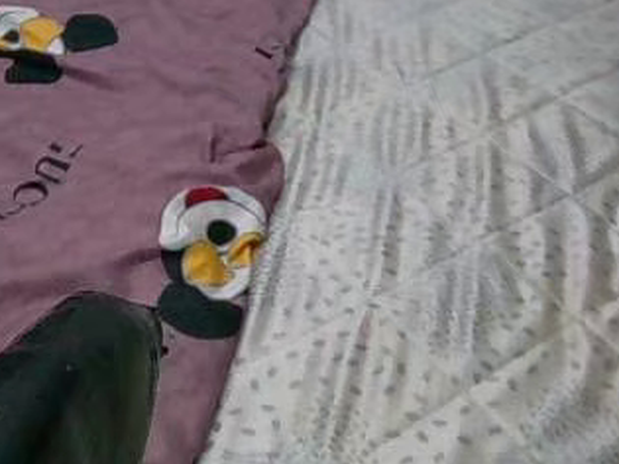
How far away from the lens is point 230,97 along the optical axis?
2.198 feet

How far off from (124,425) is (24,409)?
0.068 ft

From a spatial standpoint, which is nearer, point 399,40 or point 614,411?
point 614,411

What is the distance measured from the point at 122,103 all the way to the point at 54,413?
2.065 feet

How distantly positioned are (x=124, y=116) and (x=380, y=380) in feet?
1.028

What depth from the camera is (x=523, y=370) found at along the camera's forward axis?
0.492 meters

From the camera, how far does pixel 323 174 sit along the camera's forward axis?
0.636 metres

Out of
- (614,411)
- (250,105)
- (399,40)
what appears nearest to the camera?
(614,411)

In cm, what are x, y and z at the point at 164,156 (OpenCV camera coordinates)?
(-10.9, -5.6, 61.7)

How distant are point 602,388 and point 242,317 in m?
0.232

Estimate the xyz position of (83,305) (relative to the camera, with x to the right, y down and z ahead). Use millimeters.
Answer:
(-25, 8, 92)

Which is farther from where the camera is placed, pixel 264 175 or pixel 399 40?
pixel 399 40

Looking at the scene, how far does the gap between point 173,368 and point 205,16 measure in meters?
0.410

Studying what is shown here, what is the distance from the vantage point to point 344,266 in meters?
0.562

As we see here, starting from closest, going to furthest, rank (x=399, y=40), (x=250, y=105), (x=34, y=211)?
(x=34, y=211), (x=250, y=105), (x=399, y=40)

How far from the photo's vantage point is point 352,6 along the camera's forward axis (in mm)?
824

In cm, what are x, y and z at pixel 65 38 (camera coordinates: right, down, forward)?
(-21.9, -17.4, 75.1)

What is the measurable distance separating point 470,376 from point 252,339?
141 mm

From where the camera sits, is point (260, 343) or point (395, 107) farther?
point (395, 107)

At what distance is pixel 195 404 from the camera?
47.1 centimetres

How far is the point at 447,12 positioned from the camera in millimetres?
812

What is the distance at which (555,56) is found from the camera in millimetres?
752

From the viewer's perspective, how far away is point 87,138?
0.638 meters
